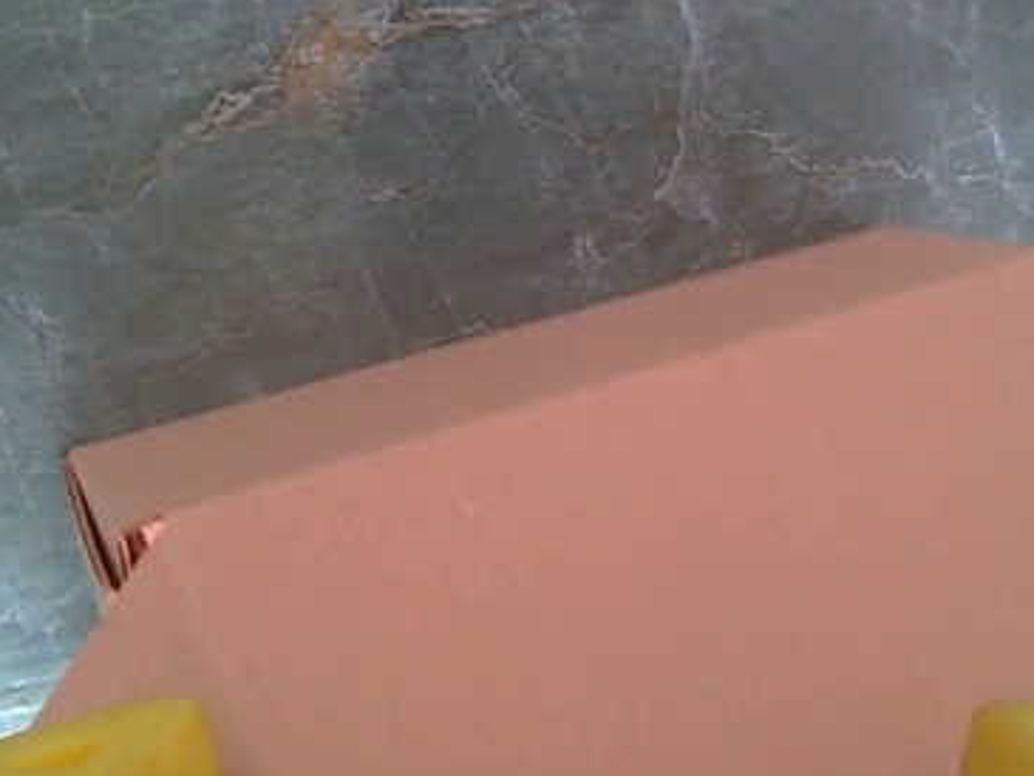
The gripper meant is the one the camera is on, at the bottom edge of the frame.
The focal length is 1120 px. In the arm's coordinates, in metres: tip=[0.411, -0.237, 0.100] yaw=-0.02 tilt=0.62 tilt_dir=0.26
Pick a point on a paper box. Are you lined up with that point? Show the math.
Paper box: at (596, 632)
Spot straight below the gripper: (488, 661)
Gap right in the image ≈ 0.013 m
Gap up in the image ≈ -0.002 m
Image right, in the arm's axes = (cos(yaw), sin(yaw)) = (cos(-0.02), sin(-0.02)) = (1.000, -0.020)
Image up, in the arm's axes = (-sin(yaw), cos(yaw)) = (0.020, 1.000)
Move = gap right × image right + gap up × image up = 0.013 × (1.000, -0.020) + (-0.002) × (0.020, 1.000) = (0.013, -0.002) m
Target = tip + move = (0.411, -0.237) + (0.013, -0.002) = (0.424, -0.239) m
Length of the move = √(0.013² + (-0.002)²) = 0.013 m
Lined up (within 0.02 m)? 0.013 < 0.02, so yes
